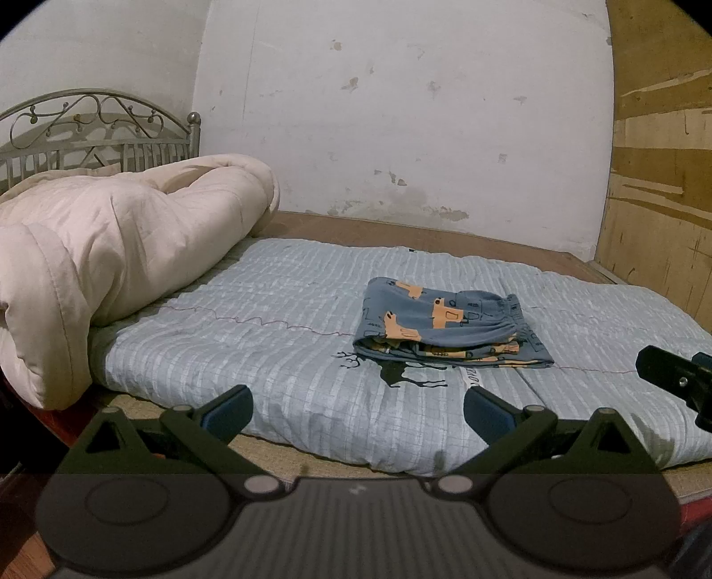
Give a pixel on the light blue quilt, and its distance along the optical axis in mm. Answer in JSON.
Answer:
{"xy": [276, 321], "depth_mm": 435}

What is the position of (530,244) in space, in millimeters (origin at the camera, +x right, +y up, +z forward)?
(899, 333, 1542)

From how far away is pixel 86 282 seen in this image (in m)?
0.273

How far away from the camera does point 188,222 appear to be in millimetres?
510

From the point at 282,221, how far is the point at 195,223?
0.958 m

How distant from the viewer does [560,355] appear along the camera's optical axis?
386 mm

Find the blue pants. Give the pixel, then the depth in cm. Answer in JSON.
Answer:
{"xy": [445, 323], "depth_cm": 39.8}

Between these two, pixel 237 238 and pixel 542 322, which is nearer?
pixel 542 322

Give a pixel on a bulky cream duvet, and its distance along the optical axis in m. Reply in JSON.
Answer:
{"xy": [111, 250], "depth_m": 0.313}

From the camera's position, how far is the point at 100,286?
11.98 inches

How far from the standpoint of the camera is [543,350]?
1.207 feet

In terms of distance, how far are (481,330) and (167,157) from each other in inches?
72.03

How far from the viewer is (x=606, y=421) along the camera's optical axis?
0.240ft

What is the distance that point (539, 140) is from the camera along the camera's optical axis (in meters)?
1.325

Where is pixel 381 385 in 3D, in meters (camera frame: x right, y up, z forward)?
(0.021, -0.071, 0.300)

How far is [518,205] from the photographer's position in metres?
1.482

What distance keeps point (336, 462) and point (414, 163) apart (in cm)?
154.1

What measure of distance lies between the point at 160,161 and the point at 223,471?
1.892 meters

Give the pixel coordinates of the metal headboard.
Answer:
(98, 129)

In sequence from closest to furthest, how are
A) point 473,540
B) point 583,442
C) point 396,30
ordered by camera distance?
point 473,540, point 583,442, point 396,30

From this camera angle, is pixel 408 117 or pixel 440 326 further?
pixel 408 117
